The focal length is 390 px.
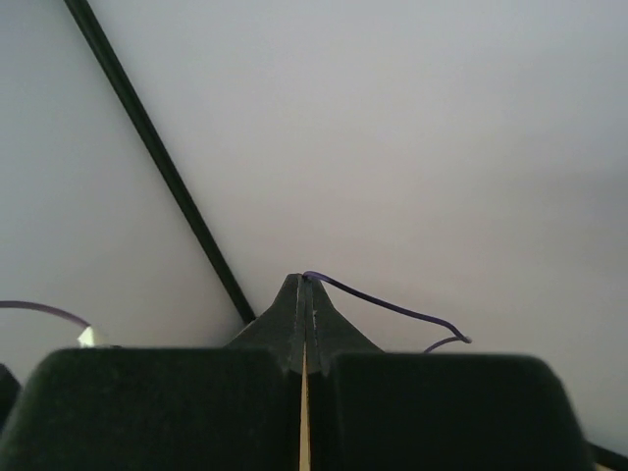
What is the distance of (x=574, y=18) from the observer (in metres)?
0.31

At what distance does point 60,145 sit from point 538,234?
812 millimetres

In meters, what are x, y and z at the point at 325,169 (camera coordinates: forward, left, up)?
(0.586, -0.013, 0.104)

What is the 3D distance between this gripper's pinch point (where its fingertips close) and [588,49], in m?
0.34

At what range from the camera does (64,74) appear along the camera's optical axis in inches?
28.16

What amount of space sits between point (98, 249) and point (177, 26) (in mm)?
471

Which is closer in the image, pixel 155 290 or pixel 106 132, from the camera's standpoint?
pixel 106 132

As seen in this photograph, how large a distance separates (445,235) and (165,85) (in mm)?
567

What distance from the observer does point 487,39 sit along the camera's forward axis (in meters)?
0.36

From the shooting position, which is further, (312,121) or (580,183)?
(312,121)

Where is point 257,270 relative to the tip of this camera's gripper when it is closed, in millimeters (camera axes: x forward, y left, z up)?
(786, 137, -60)

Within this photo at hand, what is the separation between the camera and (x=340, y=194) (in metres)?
0.60

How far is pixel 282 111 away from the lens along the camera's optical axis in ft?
1.87

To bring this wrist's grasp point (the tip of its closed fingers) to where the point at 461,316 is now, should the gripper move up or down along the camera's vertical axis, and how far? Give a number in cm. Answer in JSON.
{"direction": "down", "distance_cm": 10.5}

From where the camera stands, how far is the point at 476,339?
61.2cm

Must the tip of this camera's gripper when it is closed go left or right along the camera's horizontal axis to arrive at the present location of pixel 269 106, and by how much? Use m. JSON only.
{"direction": "left", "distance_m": 0.065}

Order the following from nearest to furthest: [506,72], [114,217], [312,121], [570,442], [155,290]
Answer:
[570,442], [506,72], [312,121], [114,217], [155,290]

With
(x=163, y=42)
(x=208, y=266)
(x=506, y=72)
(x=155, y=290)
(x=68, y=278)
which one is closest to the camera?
(x=506, y=72)

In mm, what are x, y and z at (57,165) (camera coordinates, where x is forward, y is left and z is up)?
(723, 492, 138)

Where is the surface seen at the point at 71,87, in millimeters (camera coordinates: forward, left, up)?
(726, 468, 286)

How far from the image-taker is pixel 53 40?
2.289ft

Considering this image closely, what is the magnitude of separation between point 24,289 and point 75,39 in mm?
481

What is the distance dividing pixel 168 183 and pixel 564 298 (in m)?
0.81

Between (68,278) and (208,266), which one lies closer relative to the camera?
(68,278)

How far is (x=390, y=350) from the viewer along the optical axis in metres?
0.78

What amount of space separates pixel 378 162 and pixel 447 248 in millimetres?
155

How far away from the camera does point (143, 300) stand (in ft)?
2.92
